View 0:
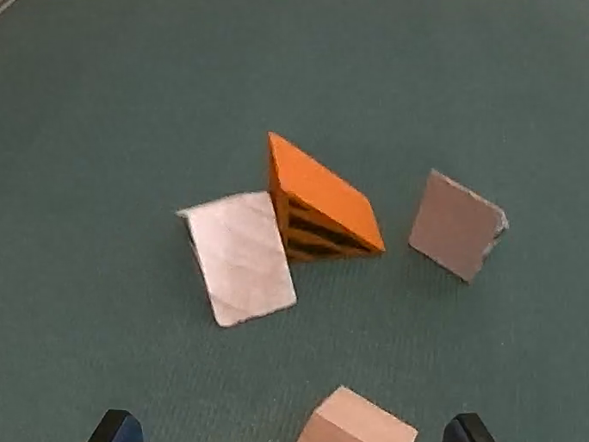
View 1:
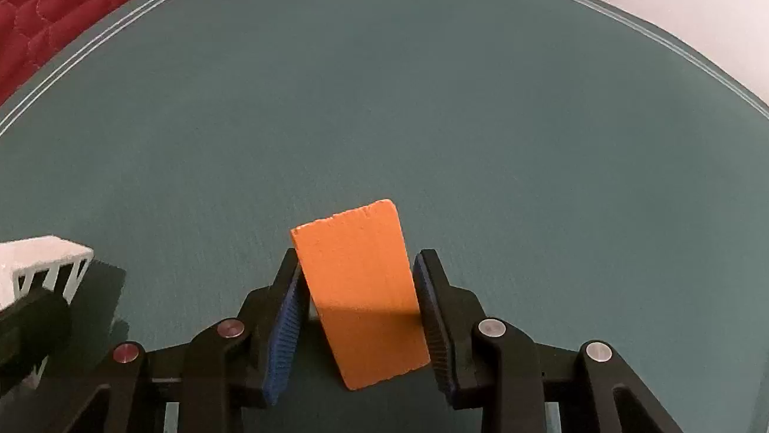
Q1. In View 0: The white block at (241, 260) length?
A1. At full length, the white block at (241, 260) measures close to 41 mm.

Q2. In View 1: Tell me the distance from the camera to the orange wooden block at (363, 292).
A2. In camera coordinates, the orange wooden block at (363, 292) has a depth of 88 mm.

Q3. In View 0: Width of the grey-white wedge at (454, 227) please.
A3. A gripper closing on the grey-white wedge at (454, 227) needs an opening of about 30 mm.

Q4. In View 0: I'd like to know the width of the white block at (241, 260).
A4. From the image, the width of the white block at (241, 260) is estimated at 29 mm.

